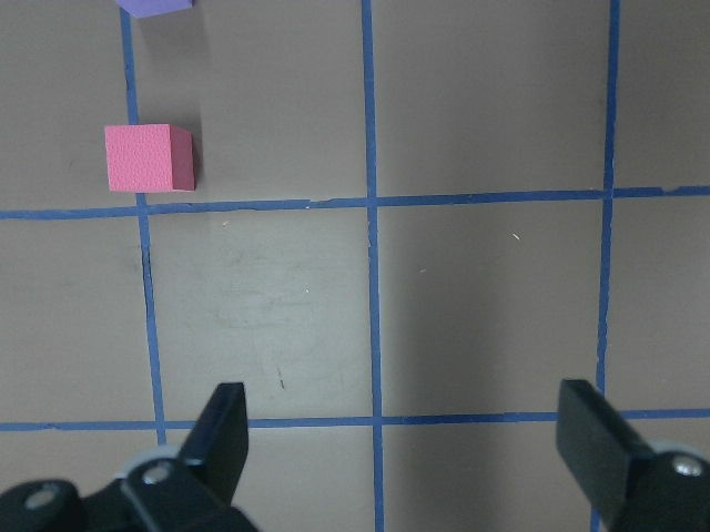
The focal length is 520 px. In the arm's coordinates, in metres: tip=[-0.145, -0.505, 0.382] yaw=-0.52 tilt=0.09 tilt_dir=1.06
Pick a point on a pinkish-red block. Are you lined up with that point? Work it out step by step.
Pinkish-red block: pixel (149, 157)
Where the gripper would land: (384, 257)
Gap right in the picture: about -0.213 m
Gap up in the picture: about 0.100 m
Picture right, in the arm's axes = (cos(yaw), sin(yaw)) = (cos(-0.52), sin(-0.52)) = (0.868, -0.497)
Picture up, in the arm's axes = (-sin(yaw), cos(yaw)) = (0.497, 0.868)
Move = gap right * picture right + gap up * picture up = -0.213 * (0.868, -0.497) + 0.100 * (0.497, 0.868) = (-0.135, 0.193) m
New position = tip + move = (-0.145, -0.505) + (-0.135, 0.193) = (-0.280, -0.312) m
Distance to move = sqrt((-0.135)^2 + 0.193^2) = 0.236 m
Lined up (within 0.02 m)? 0.236 >= 0.02, so no
